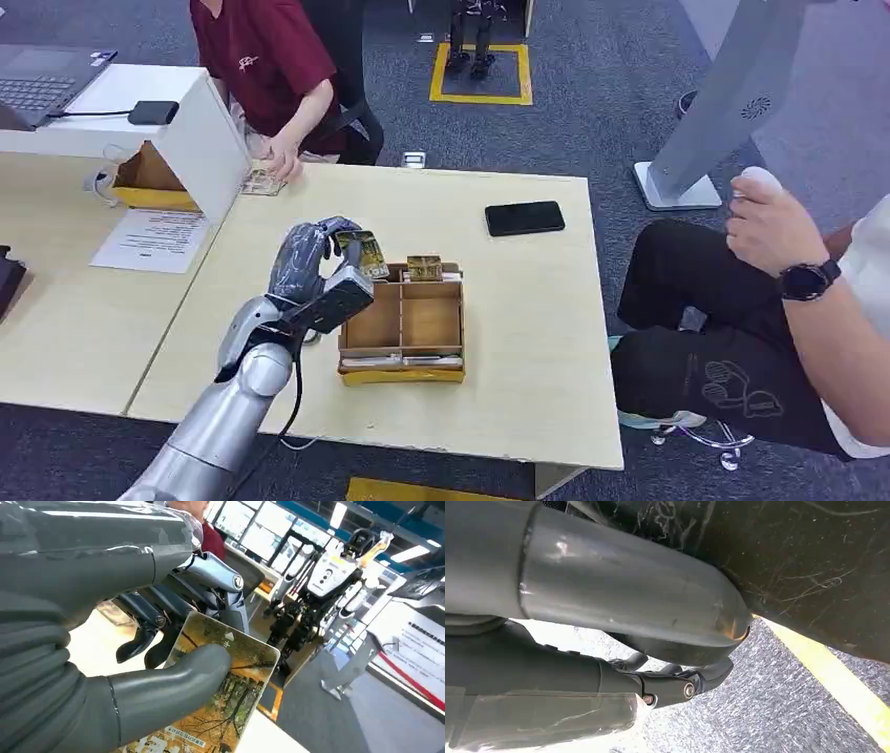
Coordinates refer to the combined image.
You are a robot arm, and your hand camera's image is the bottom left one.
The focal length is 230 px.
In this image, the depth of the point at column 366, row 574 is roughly 67.1 inches.
